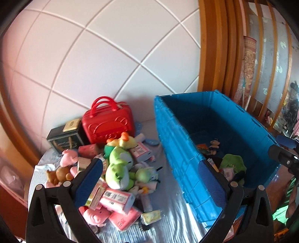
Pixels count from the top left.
Question: If I'm looking through this camera, how far away is the red case at (x=110, y=121)?
Answer: Depth: 60.4 cm.

Question: If I'm looking through this camera, how far away is the green plush at (x=119, y=168)?
Answer: Depth: 40.0 cm.

Question: If I'm looking through this camera, how far away is the pink plush at (x=69, y=157)?
Answer: Depth: 47.2 cm.

Question: If I'm looking through this camera, how far away is the white tiled wall at (x=112, y=56)?
Answer: Depth: 55.5 cm.

Question: If I'm looking through this camera, how far away is the spot at (x=234, y=162)?
Answer: Depth: 46.6 cm.

Question: If I'm looking through this camera, how far away is the silvery cover at (x=171, y=220)?
Answer: Depth: 35.8 cm.

